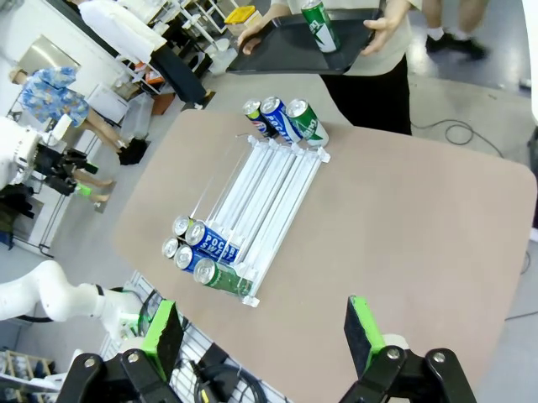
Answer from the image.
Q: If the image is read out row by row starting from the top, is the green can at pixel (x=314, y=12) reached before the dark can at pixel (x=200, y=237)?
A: Yes
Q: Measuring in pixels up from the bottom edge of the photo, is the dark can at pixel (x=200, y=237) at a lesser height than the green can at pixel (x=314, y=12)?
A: Yes
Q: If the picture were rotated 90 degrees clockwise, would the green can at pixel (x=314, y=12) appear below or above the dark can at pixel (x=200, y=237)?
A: Below
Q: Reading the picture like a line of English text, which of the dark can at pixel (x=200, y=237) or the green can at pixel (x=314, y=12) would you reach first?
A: The dark can
